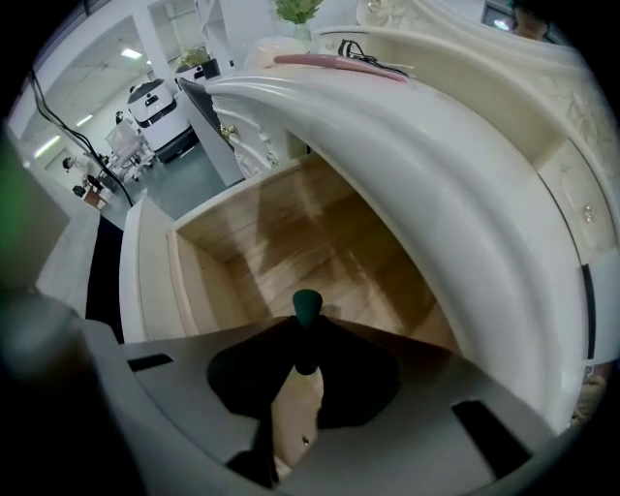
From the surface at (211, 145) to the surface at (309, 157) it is 106.6 cm.
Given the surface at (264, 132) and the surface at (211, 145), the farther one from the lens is the surface at (211, 145).
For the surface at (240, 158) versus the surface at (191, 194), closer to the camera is the surface at (240, 158).
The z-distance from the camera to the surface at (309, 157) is 9.2 cm.
